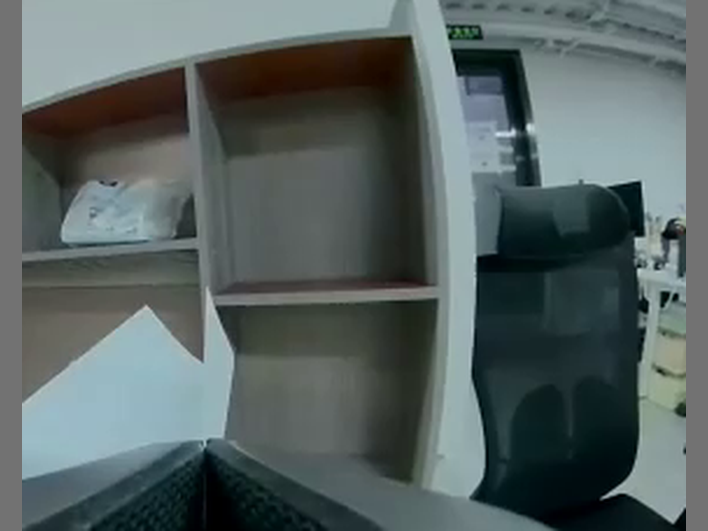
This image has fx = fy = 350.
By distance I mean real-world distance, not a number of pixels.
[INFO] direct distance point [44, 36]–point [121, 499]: 771 mm.
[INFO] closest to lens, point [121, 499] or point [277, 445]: Point [121, 499].
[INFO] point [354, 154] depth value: 496 mm.
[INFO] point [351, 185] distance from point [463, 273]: 197 mm.
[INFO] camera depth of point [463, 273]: 523 mm.
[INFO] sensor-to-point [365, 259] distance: 509 mm.
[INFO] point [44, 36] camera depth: 403 mm.
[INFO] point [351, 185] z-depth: 500 mm.
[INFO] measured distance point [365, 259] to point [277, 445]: 321 mm.
